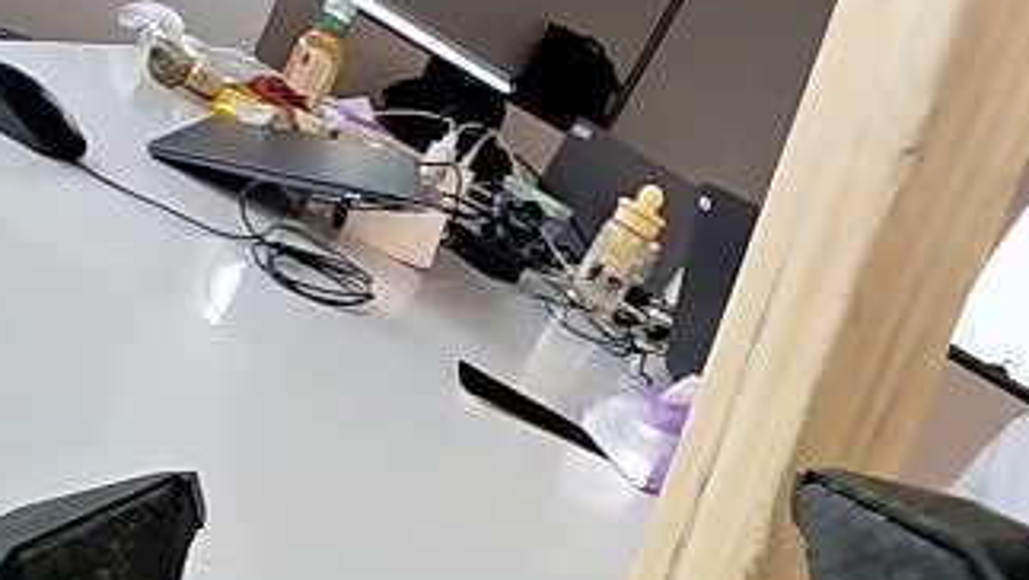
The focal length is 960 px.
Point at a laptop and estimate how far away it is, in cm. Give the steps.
Position in the image: (237, 154)
Edge pixels: (155, 140), (419, 185)
Size in the image = √((419 - 155)² + (185 - 140)²) = 268 px
True size ≈ 23.4 cm
Depth = focal length · true size / size in the image = 960 · 23.4 / 268 = 83.8 cm
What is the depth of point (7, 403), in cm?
34.5
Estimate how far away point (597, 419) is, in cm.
72.9
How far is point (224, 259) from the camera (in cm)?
64.3
